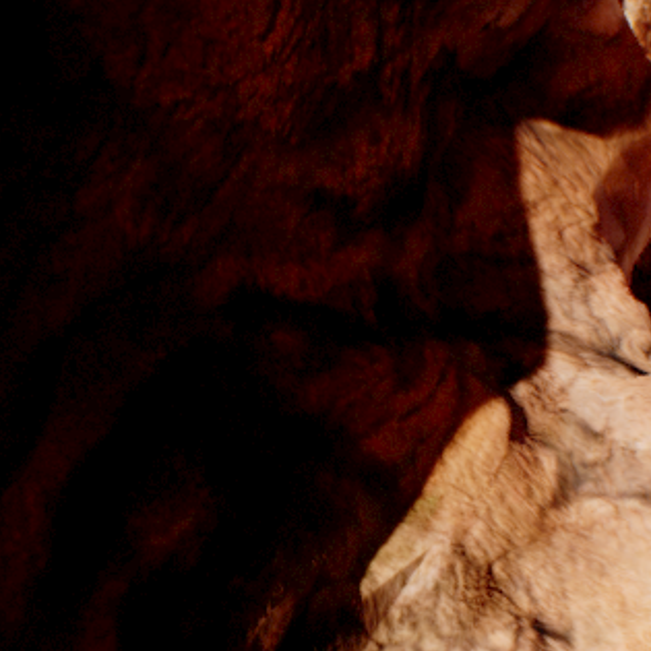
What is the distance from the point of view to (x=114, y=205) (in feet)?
13.5

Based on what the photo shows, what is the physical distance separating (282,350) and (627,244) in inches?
184

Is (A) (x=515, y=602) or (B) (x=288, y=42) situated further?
(B) (x=288, y=42)

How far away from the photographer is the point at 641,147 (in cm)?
750

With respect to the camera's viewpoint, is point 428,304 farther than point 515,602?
Yes

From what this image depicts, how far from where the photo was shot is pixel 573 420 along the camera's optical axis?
16.2ft

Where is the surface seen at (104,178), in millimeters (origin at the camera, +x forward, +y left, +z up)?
(4069, 1338, 848)

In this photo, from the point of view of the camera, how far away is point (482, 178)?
6.23 meters

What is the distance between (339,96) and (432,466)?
9.34ft

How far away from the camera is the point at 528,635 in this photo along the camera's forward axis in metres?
3.75

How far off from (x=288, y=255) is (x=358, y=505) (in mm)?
1898

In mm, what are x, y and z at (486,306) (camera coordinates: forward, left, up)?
(5847, -1317, 101)

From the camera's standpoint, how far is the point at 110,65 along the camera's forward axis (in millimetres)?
4151

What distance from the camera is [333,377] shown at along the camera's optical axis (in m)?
4.37

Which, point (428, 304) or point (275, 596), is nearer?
point (275, 596)

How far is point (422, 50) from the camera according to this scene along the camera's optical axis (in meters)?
5.97

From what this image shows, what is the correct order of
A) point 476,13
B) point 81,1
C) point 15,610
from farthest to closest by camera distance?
point 476,13
point 81,1
point 15,610

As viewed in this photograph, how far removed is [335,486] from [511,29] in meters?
4.56

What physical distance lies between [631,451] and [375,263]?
231cm

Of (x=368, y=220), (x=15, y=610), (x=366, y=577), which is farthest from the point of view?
(x=368, y=220)

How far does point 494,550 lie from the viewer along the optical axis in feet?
13.4

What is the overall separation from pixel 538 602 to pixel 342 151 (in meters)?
3.51

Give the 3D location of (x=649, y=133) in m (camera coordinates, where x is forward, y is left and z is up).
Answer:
(7.55, -3.20, 1.82)
